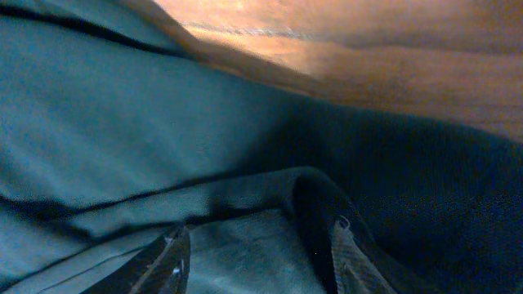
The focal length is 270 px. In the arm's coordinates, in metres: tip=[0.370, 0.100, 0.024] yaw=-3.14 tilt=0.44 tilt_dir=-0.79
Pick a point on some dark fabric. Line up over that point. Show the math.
Dark fabric: pixel (149, 142)
Going straight down, the gripper lands at: (277, 216)
Error right in the picture: about -0.072 m
Error up in the picture: about 0.030 m
Picture right, in the arm's axes = (cos(yaw), sin(yaw)) = (cos(-3.14), sin(-3.14)) = (-1.000, -0.002)
Picture up, in the arm's axes = (-sin(yaw), cos(yaw)) = (0.002, -1.000)
Move = error right * picture right + error up * picture up = -0.072 * (-1.000, -0.002) + 0.030 * (0.002, -1.000) = (0.072, -0.030) m
Goal = tip + move = (0.370, 0.100) + (0.072, -0.030) = (0.442, 0.070) m
Distance to move = sqrt(0.072^2 + (-0.030)^2) = 0.078 m
Already lined up (within 0.02 m)? 0.078 >= 0.02, so no
